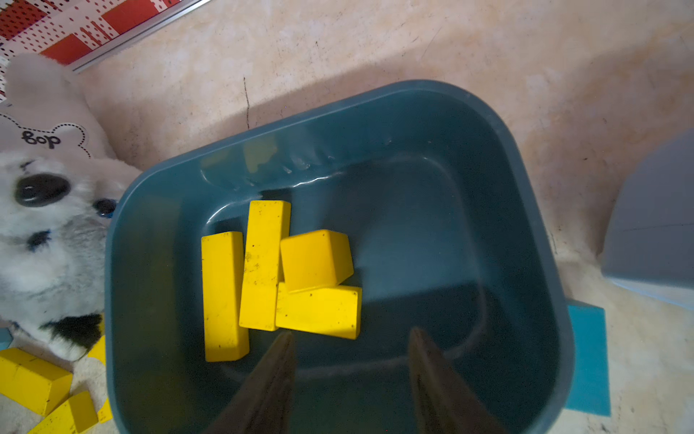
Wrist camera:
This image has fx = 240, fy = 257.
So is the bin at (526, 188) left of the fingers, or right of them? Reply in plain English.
With respect to the fingers, the bin at (526, 188) is located on the right.

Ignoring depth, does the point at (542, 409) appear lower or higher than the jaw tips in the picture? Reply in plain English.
The point at (542, 409) is lower in the picture.

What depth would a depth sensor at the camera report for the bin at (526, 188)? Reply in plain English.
Along the camera's viewing axis, the bin at (526, 188) is 10.7 cm out.

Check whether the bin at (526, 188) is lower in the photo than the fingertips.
No.

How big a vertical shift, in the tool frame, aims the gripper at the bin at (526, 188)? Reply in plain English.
In the end effector frame, the vertical misalignment between the approach axis and the bin at (526, 188) is 4.9 cm up.

